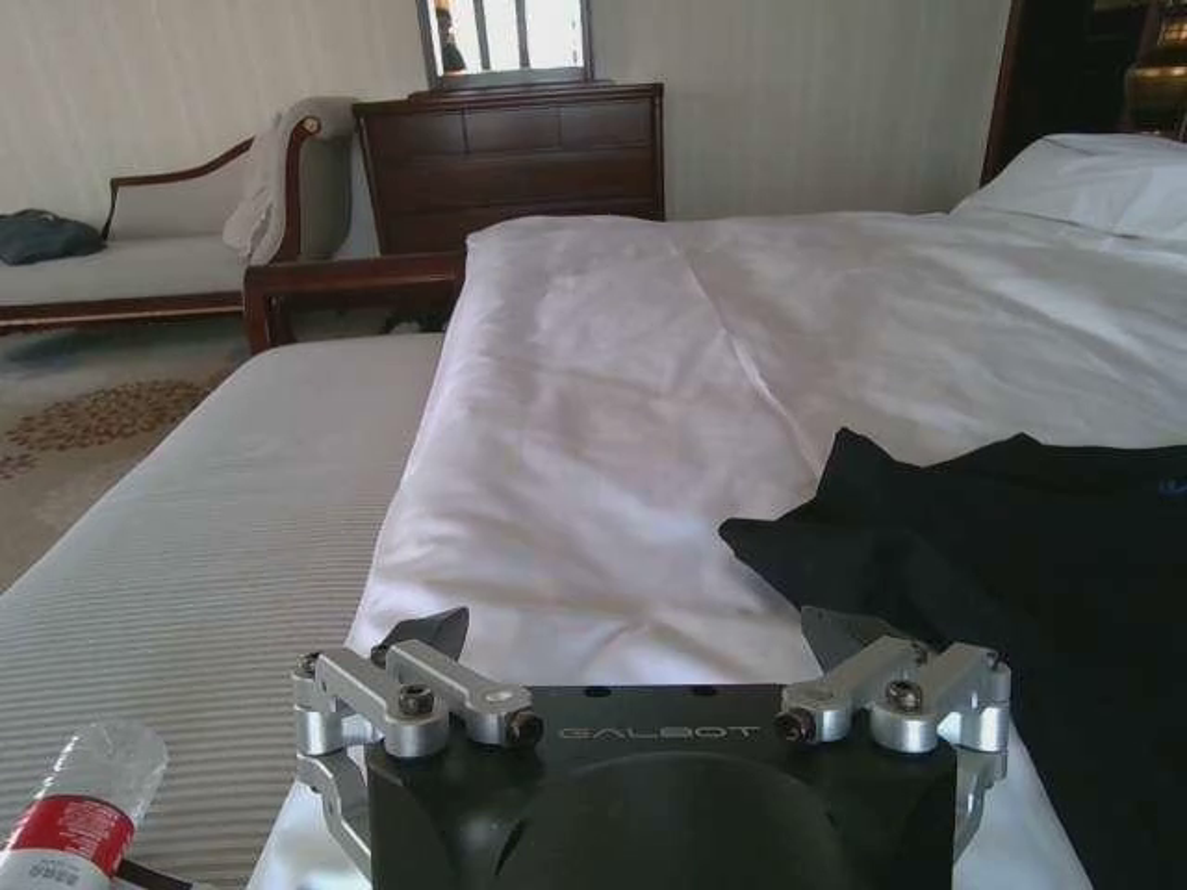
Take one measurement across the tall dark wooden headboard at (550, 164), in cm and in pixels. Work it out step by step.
True size ≈ 112.6 cm
Opposite edges: (370, 176), (663, 157)
Size in the image = √((663 − 370)² + (176 − 157)²) = 294 px
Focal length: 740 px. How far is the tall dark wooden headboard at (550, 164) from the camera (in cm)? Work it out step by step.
Depth = focal length × true size / size in the image = 740 × 112.6 / 294 = 283.4 cm
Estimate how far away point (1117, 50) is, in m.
2.956
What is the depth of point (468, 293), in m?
1.187
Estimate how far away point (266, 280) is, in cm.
150.2
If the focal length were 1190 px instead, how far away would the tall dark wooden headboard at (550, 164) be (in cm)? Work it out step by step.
Depth = focal length × true size / size in the image = 1190 × 112.6 / 294 = 455.8 cm
